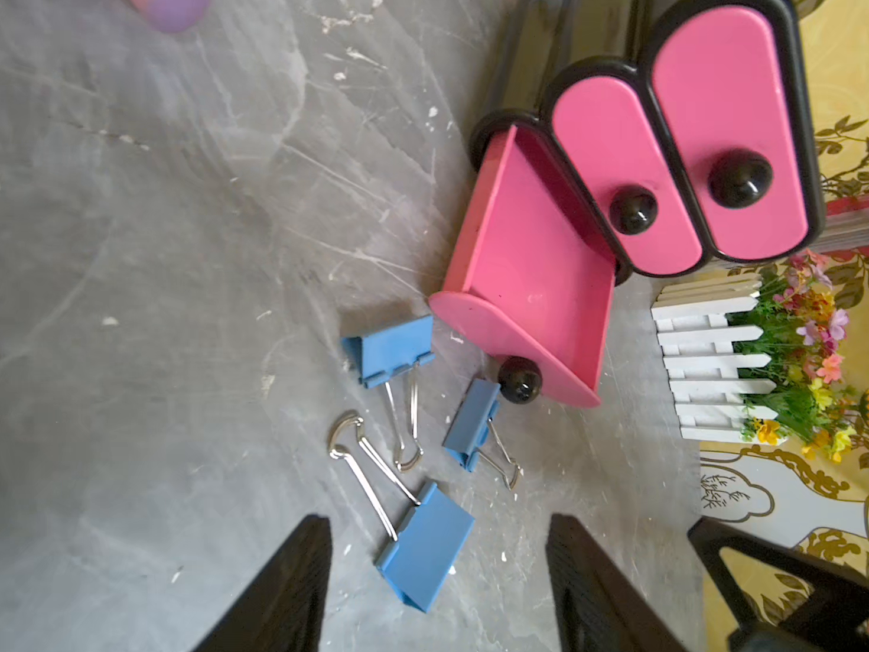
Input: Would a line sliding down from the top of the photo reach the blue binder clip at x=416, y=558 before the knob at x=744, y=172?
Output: no
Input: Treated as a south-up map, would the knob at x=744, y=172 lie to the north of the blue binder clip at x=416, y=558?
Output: no
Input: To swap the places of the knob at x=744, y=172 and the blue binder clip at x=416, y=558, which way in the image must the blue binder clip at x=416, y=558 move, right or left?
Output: right
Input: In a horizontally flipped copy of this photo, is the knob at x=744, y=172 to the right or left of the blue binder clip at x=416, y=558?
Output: left
